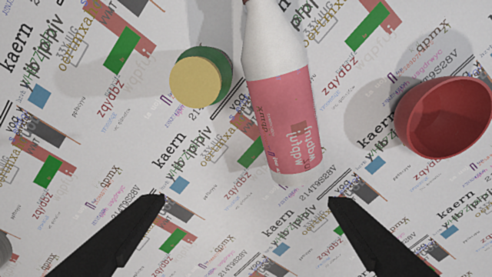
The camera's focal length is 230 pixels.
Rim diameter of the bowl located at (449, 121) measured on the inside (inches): 3.2 inches
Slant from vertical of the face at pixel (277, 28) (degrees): 61 deg
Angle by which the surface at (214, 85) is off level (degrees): 0 deg
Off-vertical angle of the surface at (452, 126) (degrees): 26 deg
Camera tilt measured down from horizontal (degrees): 69 deg
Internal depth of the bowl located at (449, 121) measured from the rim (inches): 1.6 inches
